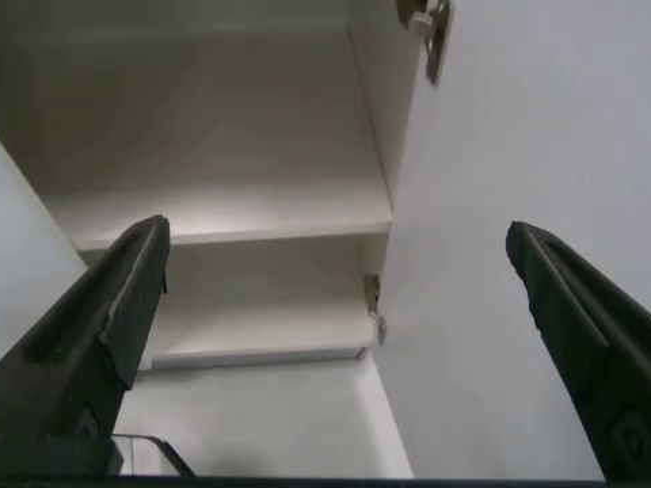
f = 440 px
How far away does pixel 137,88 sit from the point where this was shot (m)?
0.656 metres
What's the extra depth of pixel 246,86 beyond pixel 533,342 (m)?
0.404 metres
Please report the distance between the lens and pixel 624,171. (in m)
0.180 metres
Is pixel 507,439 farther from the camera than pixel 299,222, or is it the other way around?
Pixel 299,222
